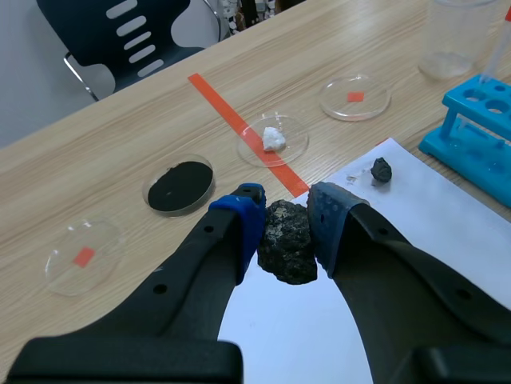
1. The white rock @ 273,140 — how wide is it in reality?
2.6 centimetres.
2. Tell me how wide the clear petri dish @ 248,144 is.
8.9 centimetres.
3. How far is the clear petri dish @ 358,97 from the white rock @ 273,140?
13.7 centimetres.
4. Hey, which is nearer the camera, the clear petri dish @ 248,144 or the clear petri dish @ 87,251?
The clear petri dish @ 87,251.
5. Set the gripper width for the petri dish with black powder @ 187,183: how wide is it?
8.6 centimetres.
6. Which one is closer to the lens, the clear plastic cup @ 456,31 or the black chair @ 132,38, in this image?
The clear plastic cup.
